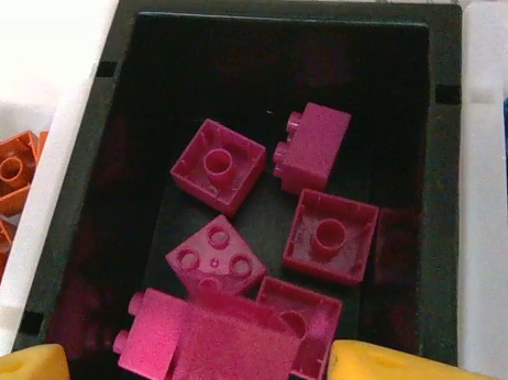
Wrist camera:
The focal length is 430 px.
The side of the image the magenta brick seen at (240, 346) must move toward to reach the black tray seen at (75, 214) is the left.
Toward the black tray seen at (75, 214), the magenta brick seen at (240, 346) must move in the image in this vertical direction: up.
